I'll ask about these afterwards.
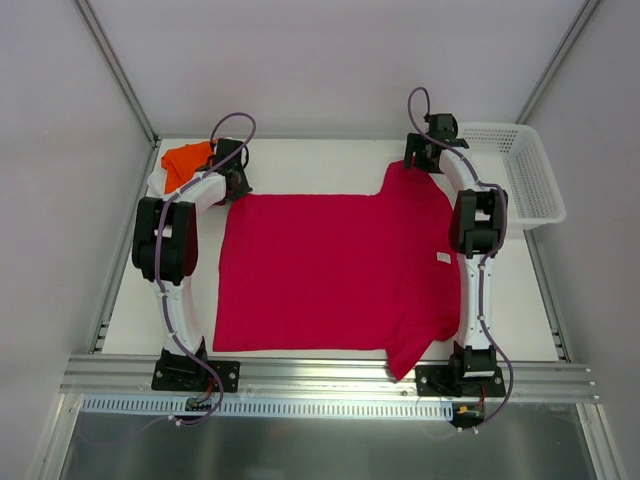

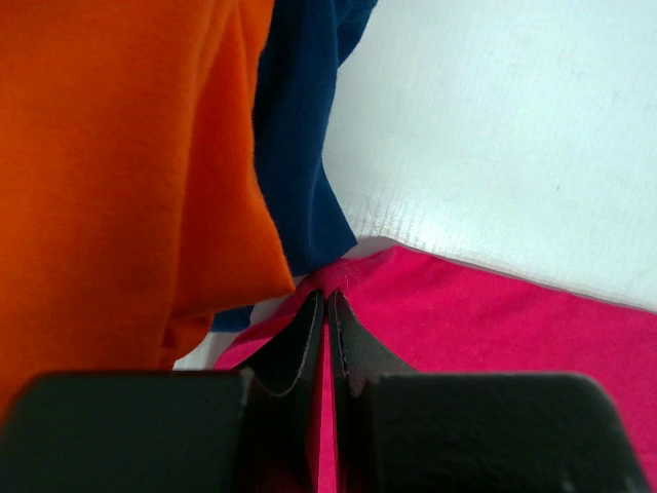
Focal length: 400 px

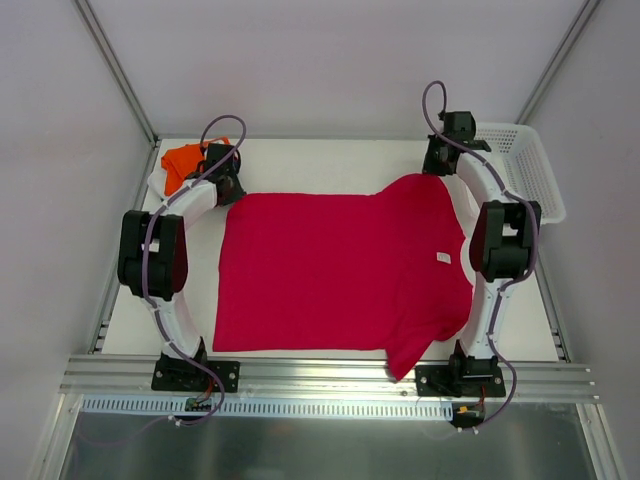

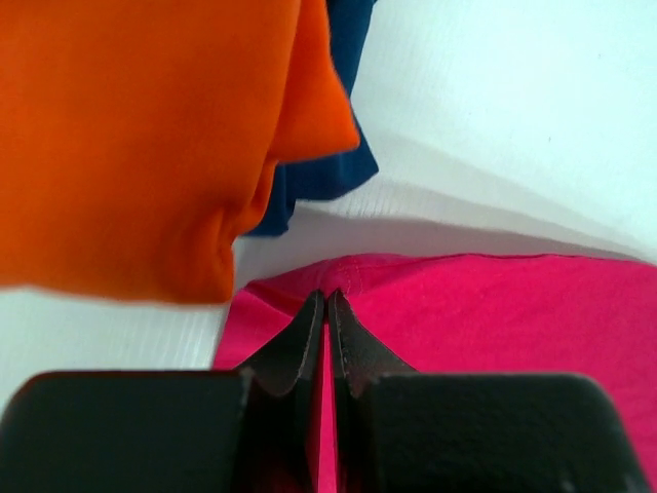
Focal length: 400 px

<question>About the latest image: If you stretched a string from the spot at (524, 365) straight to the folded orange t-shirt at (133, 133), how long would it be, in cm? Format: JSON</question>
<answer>{"estimate_cm": 23.4}</answer>
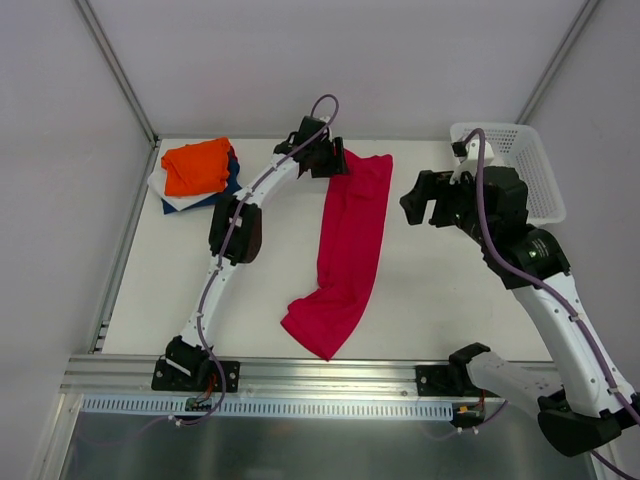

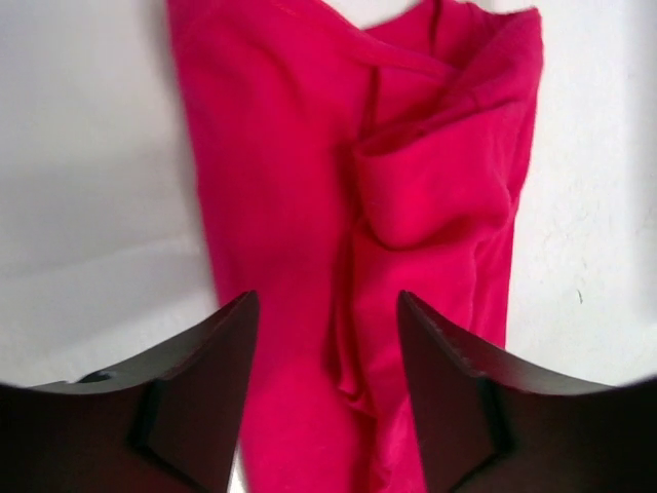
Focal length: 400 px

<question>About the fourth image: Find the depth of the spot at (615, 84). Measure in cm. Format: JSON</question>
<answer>{"estimate_cm": 20.7}</answer>
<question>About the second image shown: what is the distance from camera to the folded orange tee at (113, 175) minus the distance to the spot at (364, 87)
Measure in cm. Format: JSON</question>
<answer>{"estimate_cm": -12.0}</answer>
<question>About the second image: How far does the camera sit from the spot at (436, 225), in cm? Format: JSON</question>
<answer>{"estimate_cm": 18.5}</answer>
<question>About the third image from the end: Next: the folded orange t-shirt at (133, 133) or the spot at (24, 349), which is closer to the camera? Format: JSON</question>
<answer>{"estimate": "folded orange t-shirt at (133, 133)"}</answer>
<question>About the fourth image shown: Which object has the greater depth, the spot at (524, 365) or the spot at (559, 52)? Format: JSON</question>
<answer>{"estimate": "spot at (524, 365)"}</answer>
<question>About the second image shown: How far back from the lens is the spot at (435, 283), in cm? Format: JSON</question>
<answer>{"estimate_cm": 19.0}</answer>
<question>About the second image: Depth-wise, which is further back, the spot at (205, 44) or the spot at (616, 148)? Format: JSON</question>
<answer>{"estimate": "spot at (616, 148)"}</answer>
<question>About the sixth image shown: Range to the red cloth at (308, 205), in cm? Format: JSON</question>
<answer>{"estimate_cm": 17.9}</answer>
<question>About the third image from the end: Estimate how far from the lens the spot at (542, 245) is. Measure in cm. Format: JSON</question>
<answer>{"estimate_cm": 22.0}</answer>
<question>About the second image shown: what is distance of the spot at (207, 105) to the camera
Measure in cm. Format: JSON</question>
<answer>{"estimate_cm": 7.0}</answer>
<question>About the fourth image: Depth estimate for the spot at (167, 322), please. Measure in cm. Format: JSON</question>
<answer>{"estimate_cm": 20.3}</answer>
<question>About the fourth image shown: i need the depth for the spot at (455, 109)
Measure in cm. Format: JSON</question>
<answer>{"estimate_cm": 19.9}</answer>
